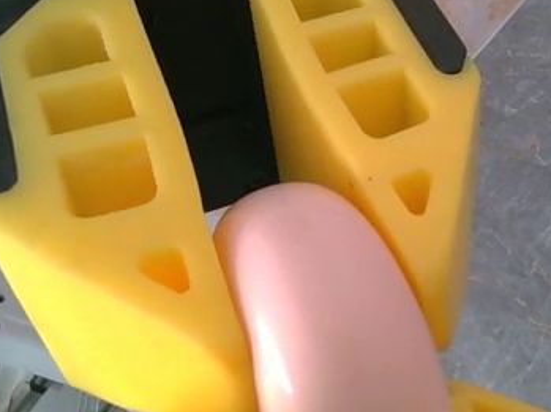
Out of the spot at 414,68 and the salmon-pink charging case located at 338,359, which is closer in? The salmon-pink charging case located at 338,359
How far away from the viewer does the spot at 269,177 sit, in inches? 5.7 in
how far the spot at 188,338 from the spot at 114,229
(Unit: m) 0.015 m
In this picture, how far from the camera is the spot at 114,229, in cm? 7.3 cm
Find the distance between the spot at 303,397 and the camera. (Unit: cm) 6.4 cm
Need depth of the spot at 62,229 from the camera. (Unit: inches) 2.9 in
